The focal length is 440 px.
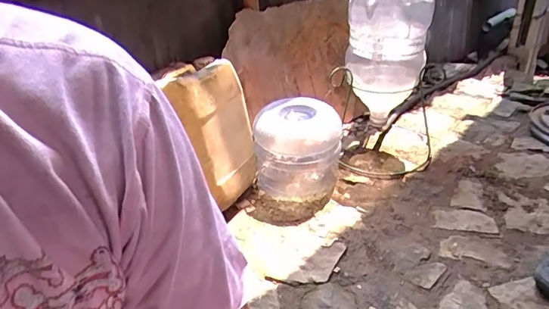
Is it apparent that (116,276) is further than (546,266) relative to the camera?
No

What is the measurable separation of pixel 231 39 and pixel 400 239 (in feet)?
2.454

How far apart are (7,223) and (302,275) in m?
0.941

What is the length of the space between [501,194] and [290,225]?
2.075 ft

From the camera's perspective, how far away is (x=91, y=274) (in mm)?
241

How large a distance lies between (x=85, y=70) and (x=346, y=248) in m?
1.003

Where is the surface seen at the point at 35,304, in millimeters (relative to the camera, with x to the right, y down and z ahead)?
(-121, 76, 223)

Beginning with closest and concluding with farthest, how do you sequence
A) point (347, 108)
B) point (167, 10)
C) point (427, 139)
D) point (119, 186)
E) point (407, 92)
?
point (119, 186) → point (167, 10) → point (407, 92) → point (427, 139) → point (347, 108)

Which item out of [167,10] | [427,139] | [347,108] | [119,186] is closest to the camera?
[119,186]

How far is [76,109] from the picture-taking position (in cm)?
23.2

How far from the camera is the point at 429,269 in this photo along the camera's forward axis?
1.086 metres

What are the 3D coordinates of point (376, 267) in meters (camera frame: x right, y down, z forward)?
(0.262, 0.289, 1.125)

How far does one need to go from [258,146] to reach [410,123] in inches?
25.03

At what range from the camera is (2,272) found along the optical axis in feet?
0.687

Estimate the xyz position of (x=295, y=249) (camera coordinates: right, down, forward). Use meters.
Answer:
(0.054, 0.248, 1.150)

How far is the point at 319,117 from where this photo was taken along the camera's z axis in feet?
4.112

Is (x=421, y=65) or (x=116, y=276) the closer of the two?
(x=116, y=276)

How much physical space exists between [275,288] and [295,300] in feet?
0.199

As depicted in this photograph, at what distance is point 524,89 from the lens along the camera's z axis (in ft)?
5.668

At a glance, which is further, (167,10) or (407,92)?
(407,92)

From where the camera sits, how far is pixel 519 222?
119.3 cm

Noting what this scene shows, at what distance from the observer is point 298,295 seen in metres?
1.031

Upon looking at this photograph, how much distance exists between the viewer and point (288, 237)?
1.193 metres
